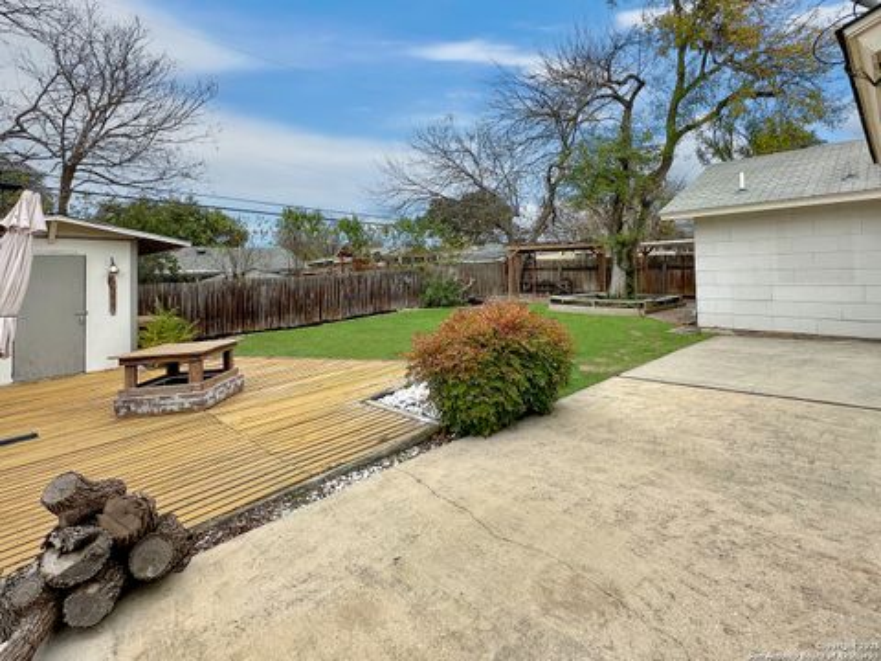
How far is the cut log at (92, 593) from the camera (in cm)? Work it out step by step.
Opposite edges: (63, 621), (126, 575)
True size ≈ 35.2 cm
Size in the image = √((126 − 63)² + (621 − 575)²) = 78 px
Focal length ≈ 450 px
Distance from the camera = focal length × true size / size in the image = 450 × 35.2 / 78 = 203.1 cm
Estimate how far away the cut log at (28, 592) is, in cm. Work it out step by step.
Opposite edges: (5, 601), (44, 578)
True size ≈ 19.5 cm
Size in the image = √((44 − 5)² + (601 − 578)²) = 45 px
Distance from the camera = focal length × true size / size in the image = 450 × 19.5 / 45 = 195.0 cm
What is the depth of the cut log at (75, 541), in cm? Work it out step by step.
Opposite edges: (43, 542), (97, 537)
True size ≈ 25.3 cm
Size in the image = √((97 − 43)² + (542 − 537)²) = 54 px
Distance from the camera = focal length × true size / size in the image = 450 × 25.3 / 54 = 210.8 cm
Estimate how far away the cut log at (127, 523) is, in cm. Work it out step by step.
Opposite edges: (97, 515), (158, 515)
True size ≈ 30.4 cm
Size in the image = 158 − 97 = 61 px
Distance from the camera = focal length × true size / size in the image = 450 × 30.4 / 61 = 224.3 cm
